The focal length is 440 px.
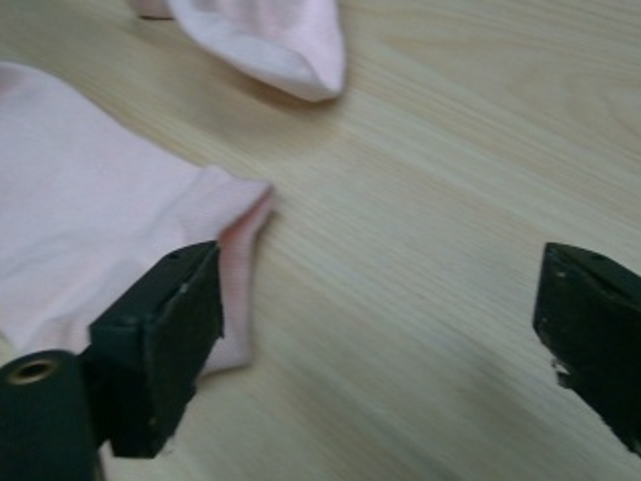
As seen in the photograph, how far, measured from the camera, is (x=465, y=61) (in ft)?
0.578

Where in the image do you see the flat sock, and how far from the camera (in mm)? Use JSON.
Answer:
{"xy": [45, 181], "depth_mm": 162}

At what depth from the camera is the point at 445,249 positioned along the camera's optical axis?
135 millimetres

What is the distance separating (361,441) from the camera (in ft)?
0.367

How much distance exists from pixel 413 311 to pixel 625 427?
6.6 centimetres

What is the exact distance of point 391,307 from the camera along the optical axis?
12.9 cm

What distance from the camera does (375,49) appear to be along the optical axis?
18.7 cm

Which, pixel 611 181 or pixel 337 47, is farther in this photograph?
pixel 337 47

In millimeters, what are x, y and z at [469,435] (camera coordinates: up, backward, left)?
(-50, -109, -38)

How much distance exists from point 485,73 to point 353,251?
0.313ft

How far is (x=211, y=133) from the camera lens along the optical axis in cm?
17.4

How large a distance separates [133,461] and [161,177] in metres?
0.099

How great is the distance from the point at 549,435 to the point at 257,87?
161 mm

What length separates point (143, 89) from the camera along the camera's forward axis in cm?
19.3

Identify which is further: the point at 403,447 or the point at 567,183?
the point at 567,183

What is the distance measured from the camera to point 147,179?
6.52 inches

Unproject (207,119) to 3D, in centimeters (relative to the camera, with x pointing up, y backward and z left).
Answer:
(4.9, -17.9, 4.6)
